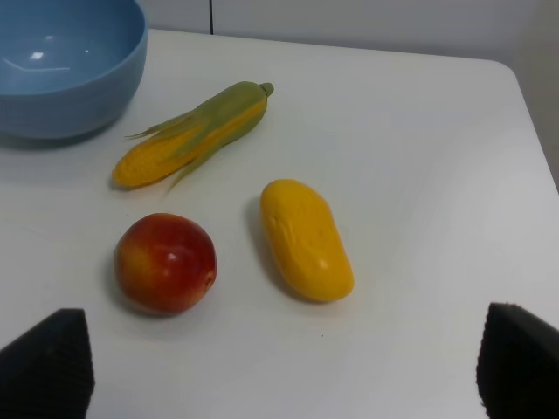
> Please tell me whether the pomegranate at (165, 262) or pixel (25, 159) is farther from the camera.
pixel (25, 159)
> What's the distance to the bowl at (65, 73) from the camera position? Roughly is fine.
approx. 59 cm
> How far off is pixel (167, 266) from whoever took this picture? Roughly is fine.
approx. 38 cm
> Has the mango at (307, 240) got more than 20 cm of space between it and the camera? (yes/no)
yes
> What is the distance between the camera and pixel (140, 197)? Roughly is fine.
approx. 51 cm
